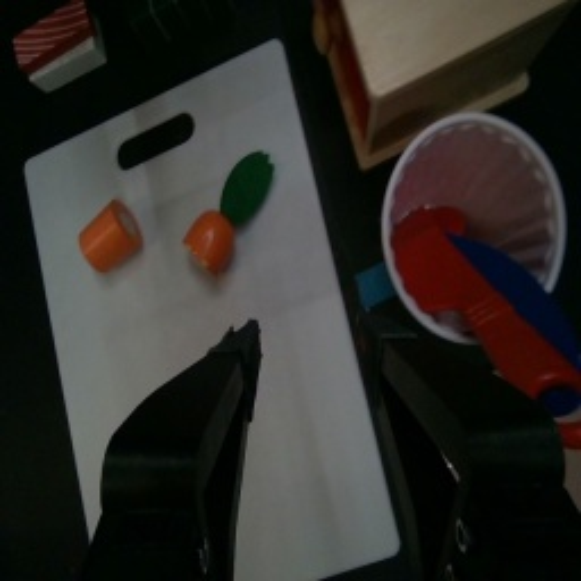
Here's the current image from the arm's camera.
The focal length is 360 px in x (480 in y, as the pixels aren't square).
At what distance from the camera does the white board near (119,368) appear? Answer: roughly 35.1 cm
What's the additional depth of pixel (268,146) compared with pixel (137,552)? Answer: roughly 28.8 cm
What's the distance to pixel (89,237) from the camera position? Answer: roughly 32.8 cm
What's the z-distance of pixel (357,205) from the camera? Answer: roughly 33.6 cm
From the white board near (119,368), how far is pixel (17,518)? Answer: roughly 14.8 cm
